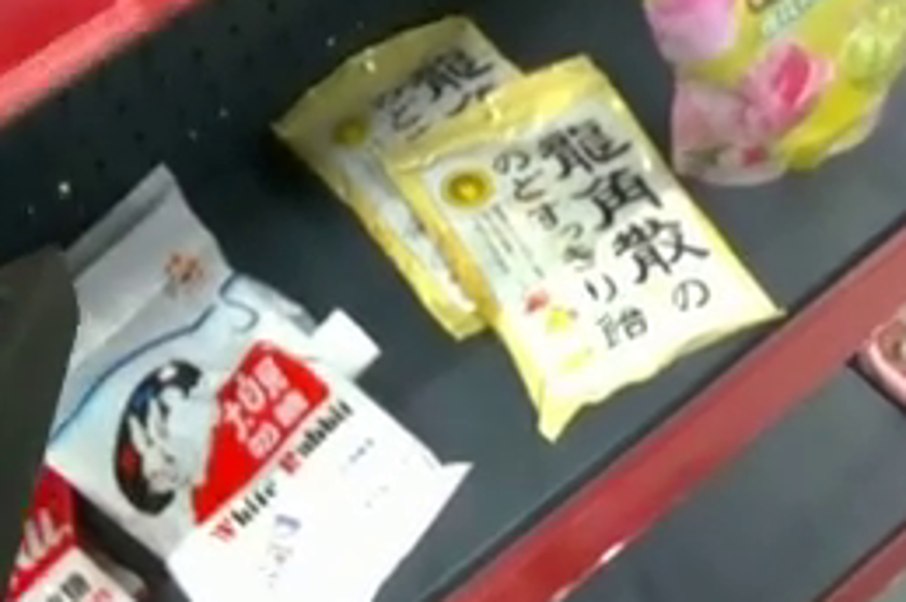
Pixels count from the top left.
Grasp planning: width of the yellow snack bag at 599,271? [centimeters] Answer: 12.2 cm
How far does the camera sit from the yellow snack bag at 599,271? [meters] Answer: 0.571 m
